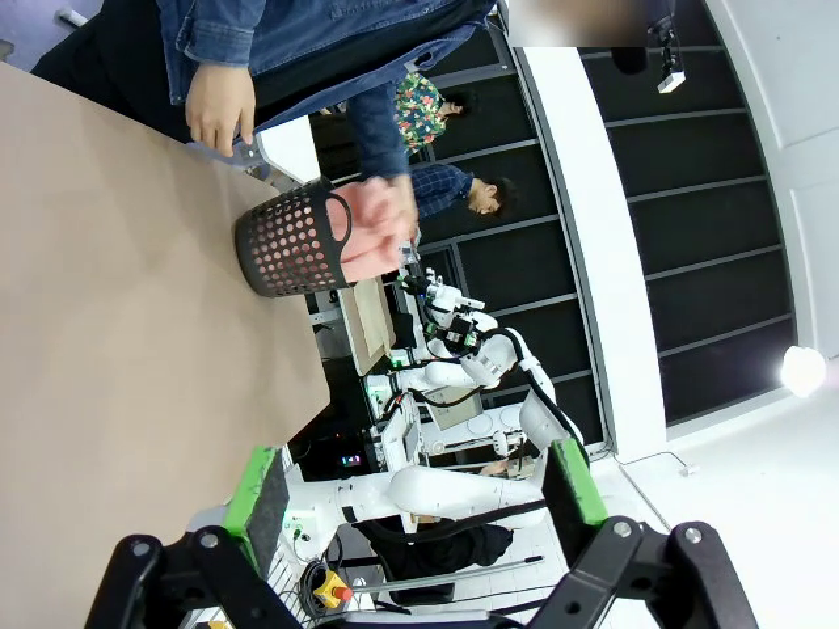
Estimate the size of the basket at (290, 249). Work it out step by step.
Real span ≈ 20.2 cm
Opposite edges: (286, 193), (304, 292)
Span in pixels = √((304 - 286)² + (292 - 193)²) = 101 px
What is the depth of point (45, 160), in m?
0.394
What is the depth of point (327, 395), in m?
1.227
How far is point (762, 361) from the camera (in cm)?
444.4
